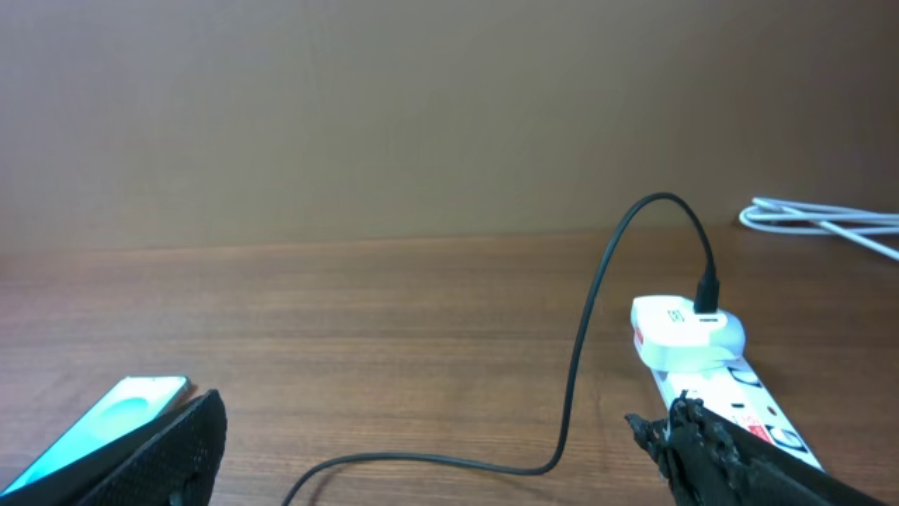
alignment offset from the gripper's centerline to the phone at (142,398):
left by 25 centimetres and down by 19 centimetres
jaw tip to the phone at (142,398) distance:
38 centimetres
